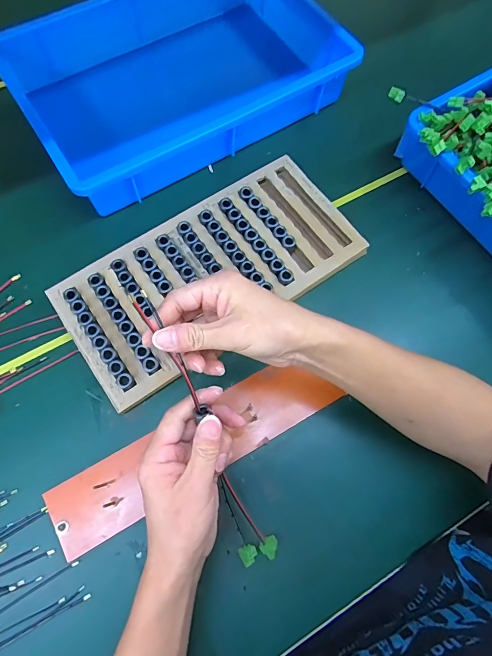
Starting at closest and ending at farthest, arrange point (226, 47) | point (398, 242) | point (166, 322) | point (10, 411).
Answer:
point (166, 322)
point (10, 411)
point (398, 242)
point (226, 47)

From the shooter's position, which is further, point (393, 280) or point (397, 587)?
point (393, 280)

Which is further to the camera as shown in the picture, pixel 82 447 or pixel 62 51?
pixel 62 51

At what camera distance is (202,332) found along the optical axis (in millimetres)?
299

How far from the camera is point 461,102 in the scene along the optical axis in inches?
17.70

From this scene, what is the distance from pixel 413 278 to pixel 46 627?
0.547 metres

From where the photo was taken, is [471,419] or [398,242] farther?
[398,242]

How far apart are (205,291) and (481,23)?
0.610 m

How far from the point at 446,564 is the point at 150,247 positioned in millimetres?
450

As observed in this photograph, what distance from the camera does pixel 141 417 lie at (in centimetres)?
42.3

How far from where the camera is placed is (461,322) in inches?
18.52

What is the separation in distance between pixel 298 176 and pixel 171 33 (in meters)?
0.341

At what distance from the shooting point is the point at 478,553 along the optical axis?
12.18 inches

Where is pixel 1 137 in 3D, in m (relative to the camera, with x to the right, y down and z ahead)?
(-0.363, -0.283, 0.560)

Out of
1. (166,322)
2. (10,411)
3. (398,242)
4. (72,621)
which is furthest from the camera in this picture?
(398,242)

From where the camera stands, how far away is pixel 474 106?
0.448 m

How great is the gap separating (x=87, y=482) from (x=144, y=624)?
14.9 cm

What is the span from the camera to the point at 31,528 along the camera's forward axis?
1.238 ft

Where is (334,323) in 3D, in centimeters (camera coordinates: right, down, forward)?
(7.4, -0.4, 31.5)

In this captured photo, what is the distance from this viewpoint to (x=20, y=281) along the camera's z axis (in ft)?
1.554

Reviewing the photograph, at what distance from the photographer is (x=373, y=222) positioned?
19.78 inches

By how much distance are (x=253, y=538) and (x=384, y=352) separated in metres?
0.224

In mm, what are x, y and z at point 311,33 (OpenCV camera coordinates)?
(94, -422, 540)
